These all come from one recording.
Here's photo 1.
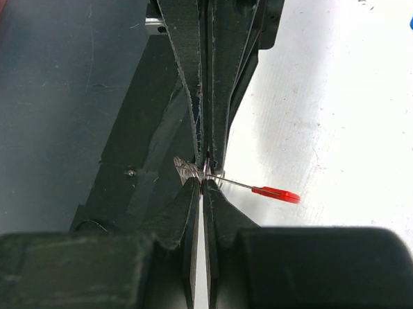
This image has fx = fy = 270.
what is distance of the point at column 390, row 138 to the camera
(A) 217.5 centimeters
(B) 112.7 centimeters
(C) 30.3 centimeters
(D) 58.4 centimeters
(C) 30.3 centimeters
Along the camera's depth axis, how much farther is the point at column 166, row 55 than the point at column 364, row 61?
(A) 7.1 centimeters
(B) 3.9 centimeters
(A) 7.1 centimeters
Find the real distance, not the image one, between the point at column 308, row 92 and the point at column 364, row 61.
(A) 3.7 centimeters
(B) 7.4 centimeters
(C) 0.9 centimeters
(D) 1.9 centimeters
(B) 7.4 centimeters
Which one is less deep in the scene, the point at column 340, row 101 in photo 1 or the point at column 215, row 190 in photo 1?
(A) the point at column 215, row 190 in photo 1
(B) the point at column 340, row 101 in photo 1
(A) the point at column 215, row 190 in photo 1
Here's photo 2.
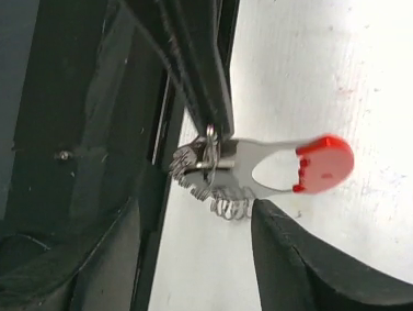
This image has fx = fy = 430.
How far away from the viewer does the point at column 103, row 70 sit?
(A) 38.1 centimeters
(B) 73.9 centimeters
(A) 38.1 centimeters
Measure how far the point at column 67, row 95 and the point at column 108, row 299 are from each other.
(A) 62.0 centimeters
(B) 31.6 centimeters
(B) 31.6 centimeters
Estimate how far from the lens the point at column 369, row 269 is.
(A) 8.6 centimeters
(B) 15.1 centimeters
(A) 8.6 centimeters
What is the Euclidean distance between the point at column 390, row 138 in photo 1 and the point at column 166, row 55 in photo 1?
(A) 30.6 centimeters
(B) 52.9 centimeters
(A) 30.6 centimeters
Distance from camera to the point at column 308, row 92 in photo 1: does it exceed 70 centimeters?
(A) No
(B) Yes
(A) No
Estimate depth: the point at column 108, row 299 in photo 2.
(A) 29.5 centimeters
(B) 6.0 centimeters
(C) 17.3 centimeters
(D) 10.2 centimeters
(D) 10.2 centimeters
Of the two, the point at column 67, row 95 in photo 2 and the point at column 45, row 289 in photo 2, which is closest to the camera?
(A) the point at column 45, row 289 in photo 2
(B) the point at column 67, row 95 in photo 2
(A) the point at column 45, row 289 in photo 2
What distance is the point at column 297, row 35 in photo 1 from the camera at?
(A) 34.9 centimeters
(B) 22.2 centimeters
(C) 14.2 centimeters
(A) 34.9 centimeters
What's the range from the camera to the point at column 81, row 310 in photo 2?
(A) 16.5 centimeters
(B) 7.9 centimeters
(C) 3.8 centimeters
(B) 7.9 centimeters
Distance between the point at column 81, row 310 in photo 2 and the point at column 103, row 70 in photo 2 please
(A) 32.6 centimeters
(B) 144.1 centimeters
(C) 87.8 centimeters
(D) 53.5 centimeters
(A) 32.6 centimeters
